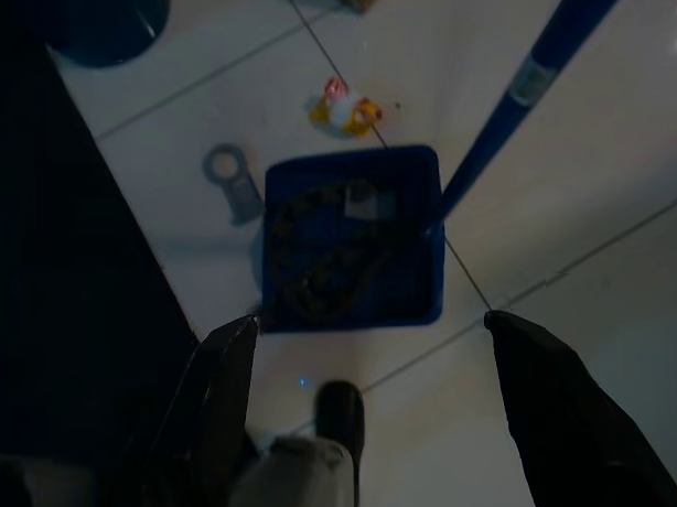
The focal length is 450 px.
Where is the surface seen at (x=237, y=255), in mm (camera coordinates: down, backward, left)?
(3, -710, 162)

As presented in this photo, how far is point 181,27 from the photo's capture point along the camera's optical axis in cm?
79.1

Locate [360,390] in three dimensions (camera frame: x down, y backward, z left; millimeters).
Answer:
(206, -668, -32)

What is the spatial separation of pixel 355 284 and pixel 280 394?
20.1 centimetres

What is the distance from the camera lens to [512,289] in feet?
2.263

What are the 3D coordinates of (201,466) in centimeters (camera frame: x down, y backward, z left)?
(3.4, -7.0, 2.2)

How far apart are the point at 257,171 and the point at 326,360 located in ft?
1.065

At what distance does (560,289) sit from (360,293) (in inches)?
12.28

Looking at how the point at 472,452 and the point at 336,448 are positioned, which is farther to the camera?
the point at 472,452

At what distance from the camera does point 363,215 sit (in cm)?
70.2

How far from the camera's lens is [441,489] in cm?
64.1

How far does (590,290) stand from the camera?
68.8 centimetres

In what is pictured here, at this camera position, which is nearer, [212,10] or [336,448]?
[336,448]

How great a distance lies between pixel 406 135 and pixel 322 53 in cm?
20.8

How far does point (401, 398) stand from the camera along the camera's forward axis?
26.20 inches

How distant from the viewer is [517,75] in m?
0.241

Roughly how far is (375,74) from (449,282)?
0.371 m

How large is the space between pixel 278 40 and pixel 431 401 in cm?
65.2

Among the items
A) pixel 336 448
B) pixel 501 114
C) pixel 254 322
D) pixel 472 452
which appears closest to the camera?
pixel 254 322

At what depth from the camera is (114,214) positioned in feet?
2.405

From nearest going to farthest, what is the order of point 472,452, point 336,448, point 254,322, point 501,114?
point 254,322 → point 501,114 → point 336,448 → point 472,452

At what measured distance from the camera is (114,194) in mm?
739
